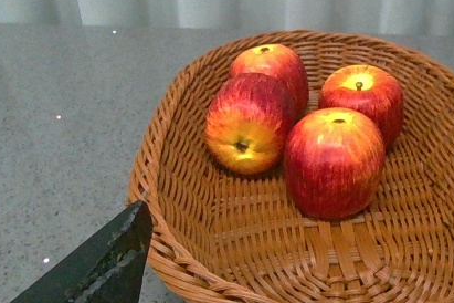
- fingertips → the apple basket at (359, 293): 0.167 metres.
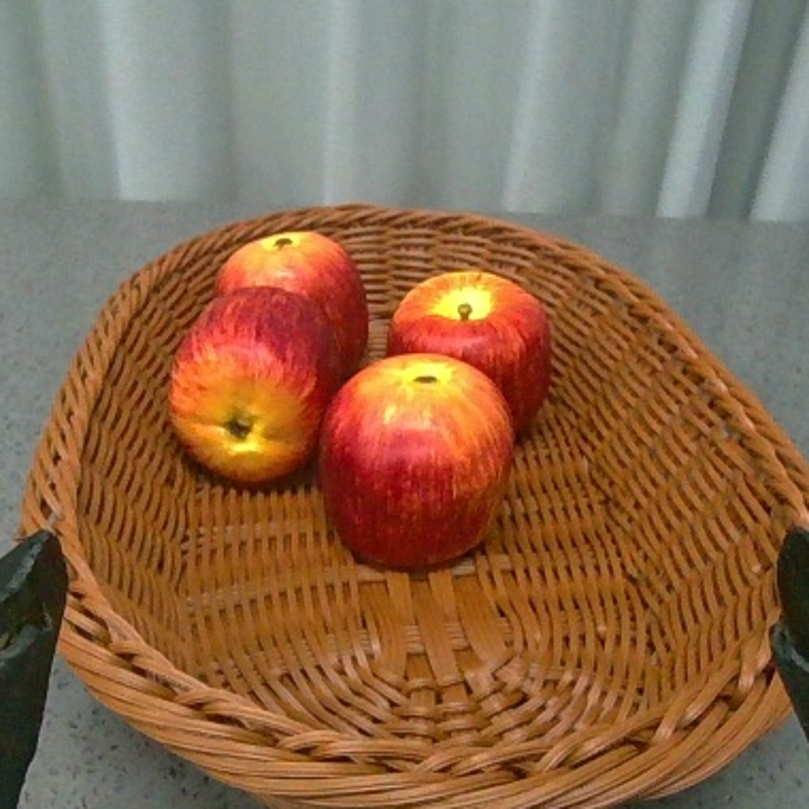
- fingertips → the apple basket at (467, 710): 0.168 metres.
